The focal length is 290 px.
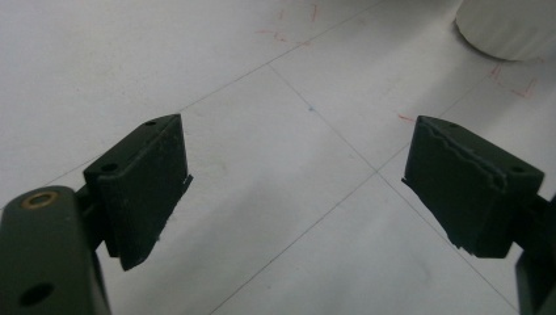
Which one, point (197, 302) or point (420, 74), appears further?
point (420, 74)

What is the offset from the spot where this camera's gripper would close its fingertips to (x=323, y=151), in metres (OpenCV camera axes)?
(0.019, 0.001, 0.044)

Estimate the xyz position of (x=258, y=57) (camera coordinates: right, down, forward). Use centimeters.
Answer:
(-1.2, -6.3, 17.9)

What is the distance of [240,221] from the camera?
0.13 meters

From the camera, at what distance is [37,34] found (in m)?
0.17

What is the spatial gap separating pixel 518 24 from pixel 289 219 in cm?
17.7

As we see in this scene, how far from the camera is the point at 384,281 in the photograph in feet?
0.41

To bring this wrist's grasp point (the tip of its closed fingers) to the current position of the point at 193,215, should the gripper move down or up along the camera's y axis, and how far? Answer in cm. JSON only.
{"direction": "down", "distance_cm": 3.1}

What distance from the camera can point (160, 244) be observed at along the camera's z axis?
0.406ft

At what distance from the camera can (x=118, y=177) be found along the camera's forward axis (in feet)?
0.21

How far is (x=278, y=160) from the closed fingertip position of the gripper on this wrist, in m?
0.04

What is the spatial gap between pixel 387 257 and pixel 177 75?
0.15 metres

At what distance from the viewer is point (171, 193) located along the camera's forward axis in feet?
0.30

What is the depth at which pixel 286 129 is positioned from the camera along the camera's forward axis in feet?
0.51

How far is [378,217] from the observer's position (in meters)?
0.14

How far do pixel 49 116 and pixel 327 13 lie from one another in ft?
0.60

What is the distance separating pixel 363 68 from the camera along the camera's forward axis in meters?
0.18

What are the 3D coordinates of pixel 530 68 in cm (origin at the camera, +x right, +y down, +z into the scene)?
(17.0, -6.0, 19.0)

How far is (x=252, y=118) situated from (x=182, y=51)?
2.59 inches

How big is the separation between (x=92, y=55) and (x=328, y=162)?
15.3cm

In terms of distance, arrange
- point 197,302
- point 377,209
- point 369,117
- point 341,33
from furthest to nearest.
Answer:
point 341,33 > point 369,117 > point 377,209 > point 197,302

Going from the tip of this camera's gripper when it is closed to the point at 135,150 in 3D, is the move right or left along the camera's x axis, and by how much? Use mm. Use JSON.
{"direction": "left", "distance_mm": 42}

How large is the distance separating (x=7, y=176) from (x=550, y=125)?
0.29 meters

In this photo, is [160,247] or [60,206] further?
[160,247]

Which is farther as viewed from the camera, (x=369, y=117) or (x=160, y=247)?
(x=369, y=117)

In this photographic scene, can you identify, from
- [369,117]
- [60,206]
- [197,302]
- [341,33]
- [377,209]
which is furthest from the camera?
[341,33]

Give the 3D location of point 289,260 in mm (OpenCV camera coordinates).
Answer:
(5, 45, 125)
